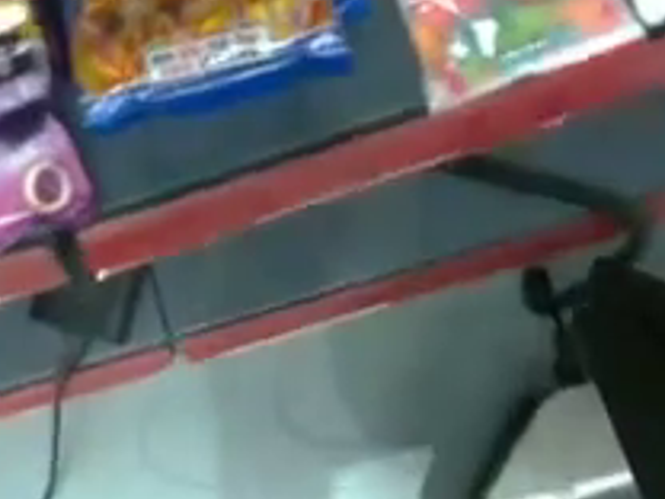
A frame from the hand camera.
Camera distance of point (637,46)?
67.4 cm
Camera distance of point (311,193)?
68.2 cm
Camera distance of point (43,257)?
65.2 cm
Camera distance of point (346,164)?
67.0 cm
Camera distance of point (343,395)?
119.7 cm
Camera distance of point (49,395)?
106.6 cm
